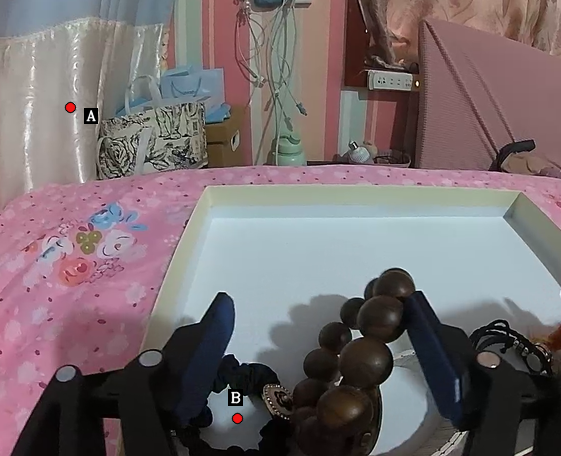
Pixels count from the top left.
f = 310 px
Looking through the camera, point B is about 136 mm away.
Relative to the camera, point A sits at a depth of 384 mm.
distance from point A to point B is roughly 485 mm
